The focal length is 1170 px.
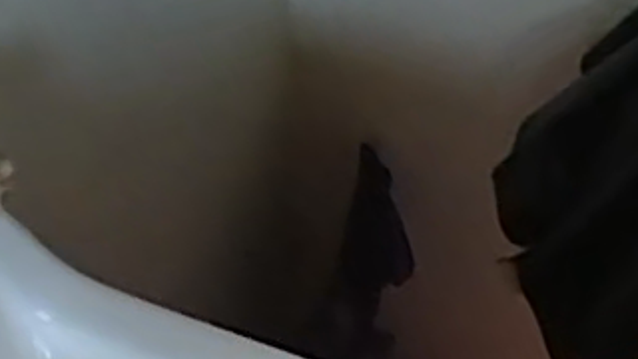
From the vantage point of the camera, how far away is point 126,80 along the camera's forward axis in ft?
2.98

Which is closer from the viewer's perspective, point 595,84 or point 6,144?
point 595,84

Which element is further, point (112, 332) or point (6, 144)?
point (6, 144)

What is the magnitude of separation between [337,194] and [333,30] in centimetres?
21.7

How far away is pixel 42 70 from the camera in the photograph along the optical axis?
87.9 cm

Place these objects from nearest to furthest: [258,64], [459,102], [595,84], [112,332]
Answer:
[112,332] < [595,84] < [258,64] < [459,102]

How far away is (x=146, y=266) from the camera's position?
107.7 centimetres

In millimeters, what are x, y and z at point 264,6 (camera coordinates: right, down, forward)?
(-41, -130, 881)

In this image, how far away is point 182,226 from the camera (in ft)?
3.49

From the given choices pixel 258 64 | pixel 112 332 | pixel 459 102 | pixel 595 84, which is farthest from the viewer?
pixel 459 102

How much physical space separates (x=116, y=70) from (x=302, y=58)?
150mm

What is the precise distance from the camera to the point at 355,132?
104.3 centimetres

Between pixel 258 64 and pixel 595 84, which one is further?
pixel 258 64

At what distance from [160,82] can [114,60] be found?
2.10 inches

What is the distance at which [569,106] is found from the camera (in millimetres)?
692

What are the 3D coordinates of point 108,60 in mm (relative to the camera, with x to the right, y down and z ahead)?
(-157, -89, 877)

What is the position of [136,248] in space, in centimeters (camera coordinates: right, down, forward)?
(-16.4, 6.2, 105.8)

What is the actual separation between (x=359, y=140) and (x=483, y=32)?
0.511 ft

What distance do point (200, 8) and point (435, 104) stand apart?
260 mm

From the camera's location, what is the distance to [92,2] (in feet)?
2.69

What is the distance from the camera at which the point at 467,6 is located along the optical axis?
94.2cm

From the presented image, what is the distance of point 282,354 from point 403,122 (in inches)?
22.30

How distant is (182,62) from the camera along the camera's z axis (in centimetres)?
91.5
